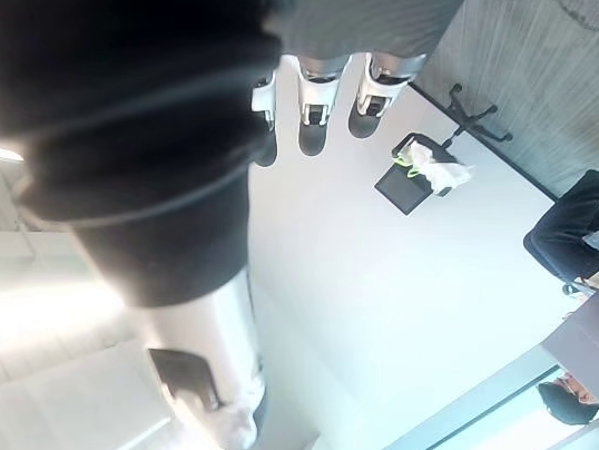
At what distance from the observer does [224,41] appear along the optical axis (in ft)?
0.220

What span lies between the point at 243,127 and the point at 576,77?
174.7cm

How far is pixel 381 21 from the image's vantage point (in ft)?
0.289

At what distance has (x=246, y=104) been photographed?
8.0 centimetres

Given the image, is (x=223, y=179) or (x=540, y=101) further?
(x=540, y=101)

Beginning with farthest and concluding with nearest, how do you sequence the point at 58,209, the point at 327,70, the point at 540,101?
the point at 540,101 → the point at 327,70 → the point at 58,209

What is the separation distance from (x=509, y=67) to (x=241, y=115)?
6.237 ft

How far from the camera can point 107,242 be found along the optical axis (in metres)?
0.071

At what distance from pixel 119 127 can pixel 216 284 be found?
0.059m

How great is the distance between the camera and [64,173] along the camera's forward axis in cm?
6.6

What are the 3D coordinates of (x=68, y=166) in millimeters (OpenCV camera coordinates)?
(-47, -12, 65)

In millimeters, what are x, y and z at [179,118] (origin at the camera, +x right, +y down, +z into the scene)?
(-25, -22, 70)

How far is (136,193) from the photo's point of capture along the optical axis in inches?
2.67

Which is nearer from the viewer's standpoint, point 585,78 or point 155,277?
point 155,277

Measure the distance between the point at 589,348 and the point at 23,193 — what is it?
4.271ft

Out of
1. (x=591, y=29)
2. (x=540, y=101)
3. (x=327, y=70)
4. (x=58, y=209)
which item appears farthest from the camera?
(x=540, y=101)

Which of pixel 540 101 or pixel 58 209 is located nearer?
pixel 58 209

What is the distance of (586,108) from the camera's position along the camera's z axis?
150.4 cm

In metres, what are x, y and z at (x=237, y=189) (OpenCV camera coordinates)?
(-0.016, -0.009, 0.087)

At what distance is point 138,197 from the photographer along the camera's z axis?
0.223 ft

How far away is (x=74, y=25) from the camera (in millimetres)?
52

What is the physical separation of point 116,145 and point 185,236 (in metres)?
0.023

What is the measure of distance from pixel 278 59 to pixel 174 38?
0.028 m
